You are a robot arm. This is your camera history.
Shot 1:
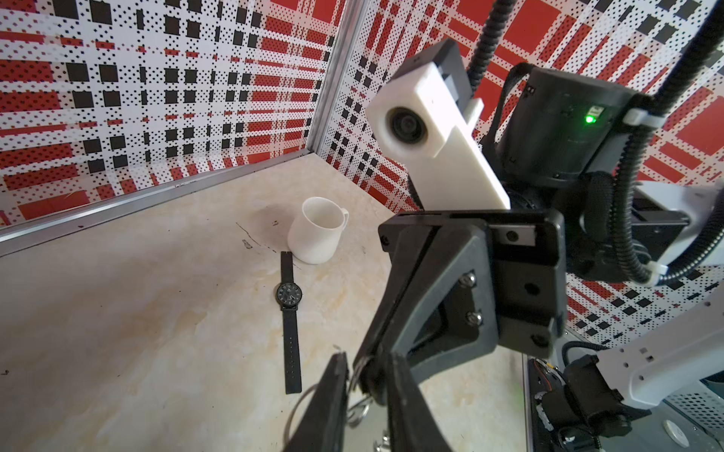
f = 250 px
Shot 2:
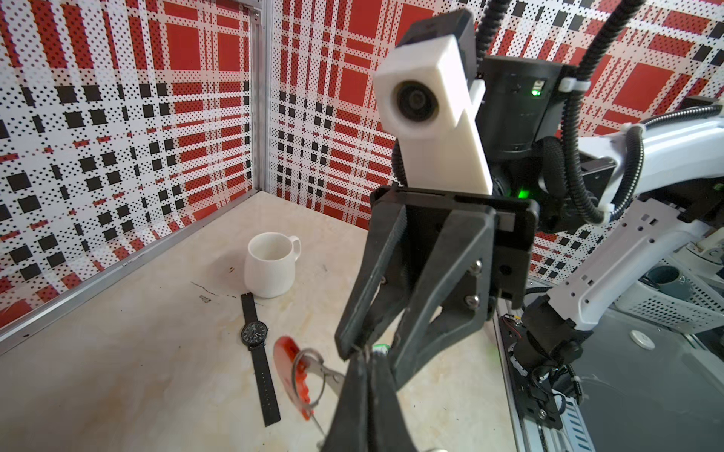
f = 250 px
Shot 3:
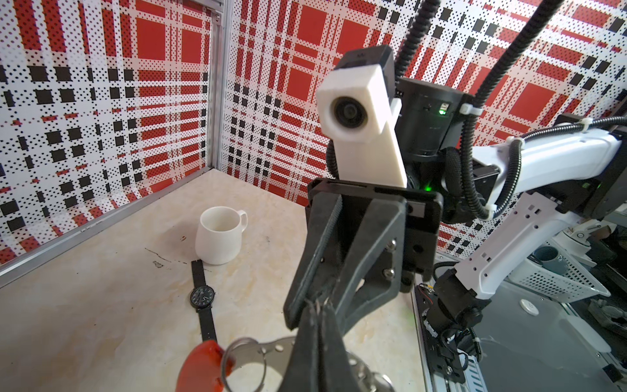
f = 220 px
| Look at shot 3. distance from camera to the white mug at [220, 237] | 43.9 centimeters |
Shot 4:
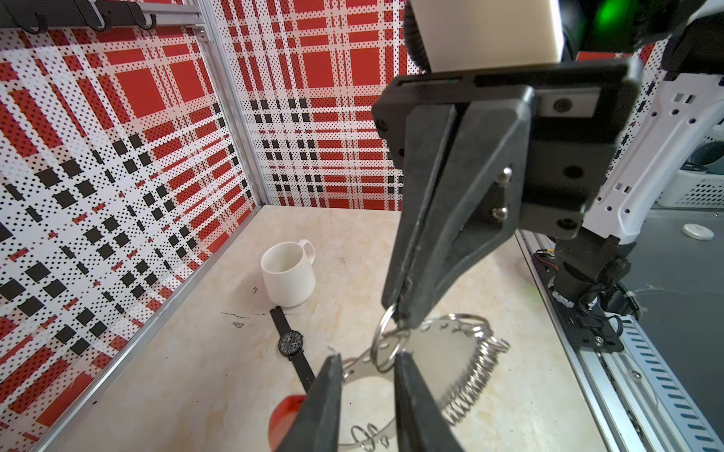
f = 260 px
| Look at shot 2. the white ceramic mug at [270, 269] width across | 9.0 centimeters |
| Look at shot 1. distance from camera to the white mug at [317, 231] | 42.6 centimeters |
